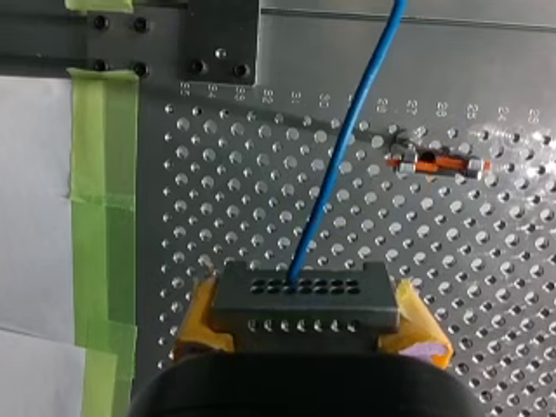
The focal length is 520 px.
Question: For this photo, is the spot at x=86, y=110 or the orange-tipped clip at pixel x=435, y=162 closer to the camera?
Answer: The orange-tipped clip at pixel x=435, y=162.

Question: For this photo, is the spot at x=46, y=315 or the spot at x=553, y=350 closer to the camera?
Answer: The spot at x=553, y=350.

Question: How far does the spot at x=244, y=238 lie from the point of view of this shot?
Answer: Approx. 391 millimetres.

Question: Not the pixel distance, the real one: how far is the spot at x=456, y=341 from the orange-tipped clip at pixel x=435, y=162?
Answer: Approx. 220 millimetres.

